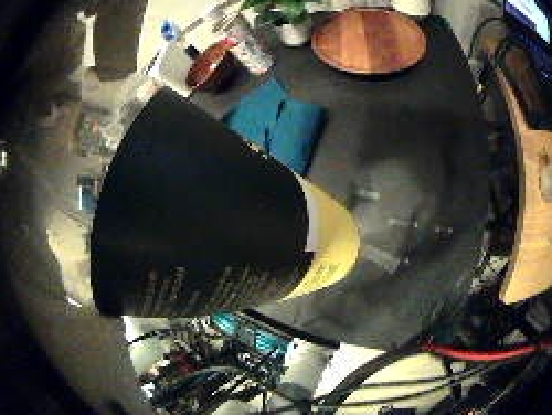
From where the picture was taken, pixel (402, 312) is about 0.227m away.
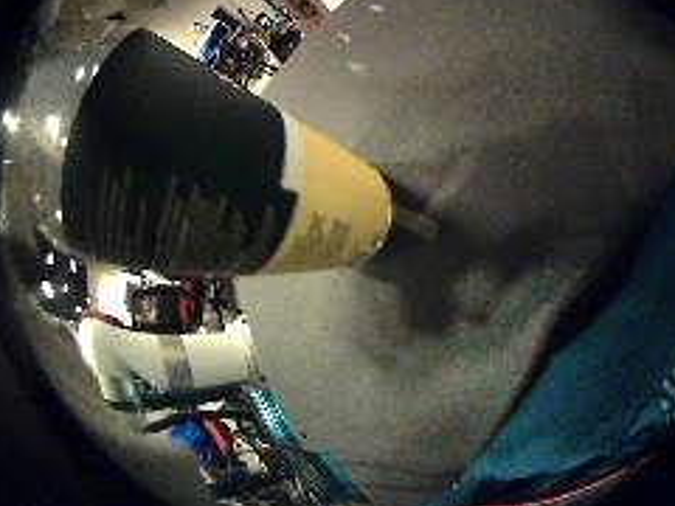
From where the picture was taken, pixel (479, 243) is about 0.102m away.
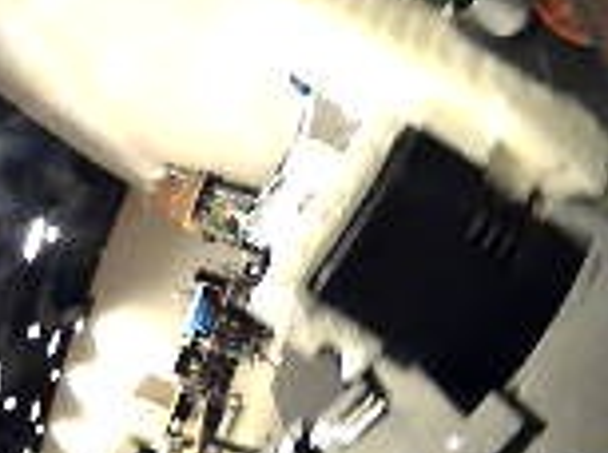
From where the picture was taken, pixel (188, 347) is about 5.279m away.
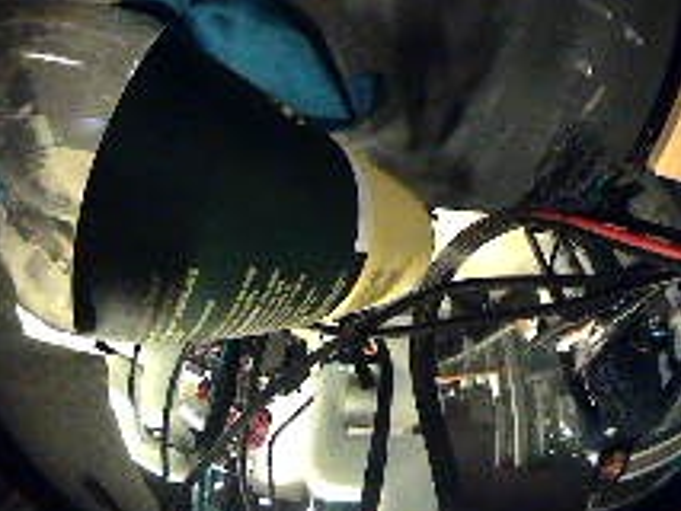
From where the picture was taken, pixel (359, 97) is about 0.173m away.
